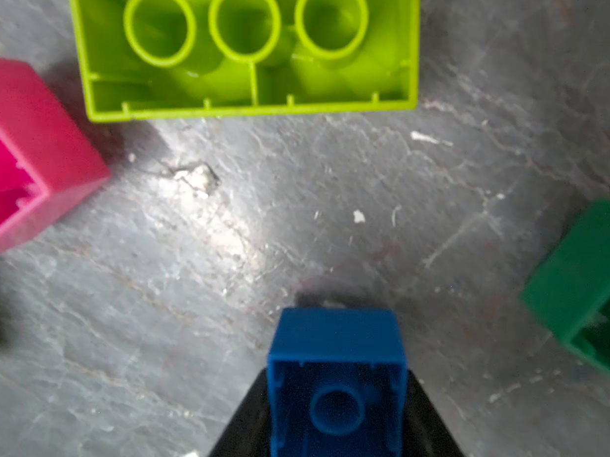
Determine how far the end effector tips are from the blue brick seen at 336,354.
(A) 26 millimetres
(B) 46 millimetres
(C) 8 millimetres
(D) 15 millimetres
(A) 26 millimetres
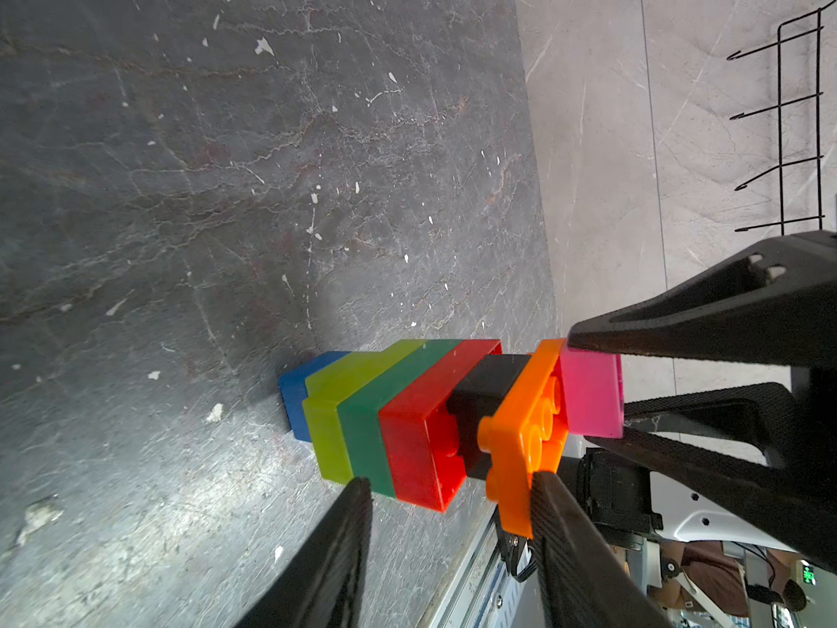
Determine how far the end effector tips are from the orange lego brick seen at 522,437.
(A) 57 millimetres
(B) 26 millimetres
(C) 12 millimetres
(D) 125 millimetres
(B) 26 millimetres
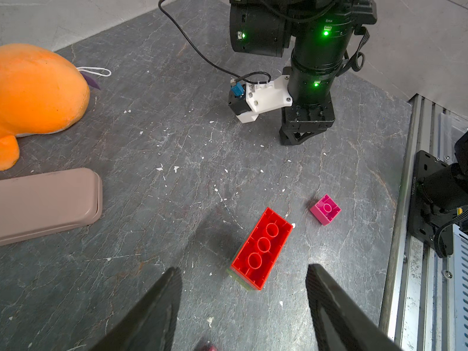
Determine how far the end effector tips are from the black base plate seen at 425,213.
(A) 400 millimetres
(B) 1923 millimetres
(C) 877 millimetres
(A) 400 millimetres
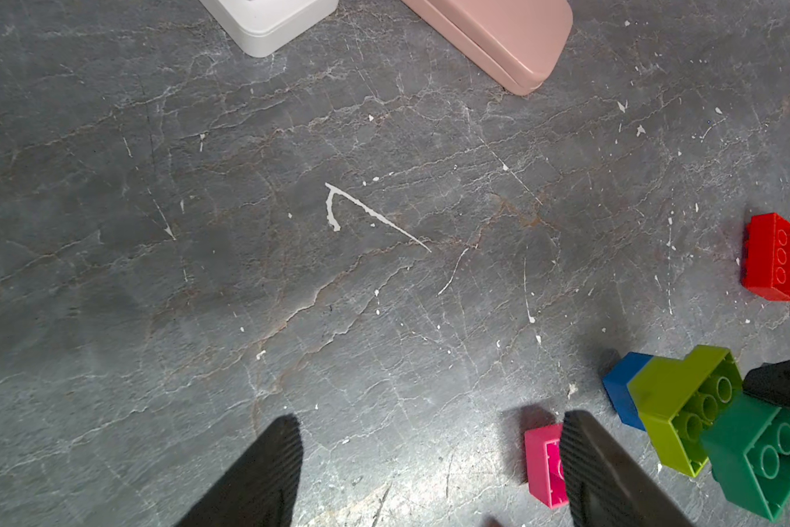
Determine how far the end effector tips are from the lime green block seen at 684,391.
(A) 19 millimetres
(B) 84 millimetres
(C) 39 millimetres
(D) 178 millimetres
(D) 178 millimetres
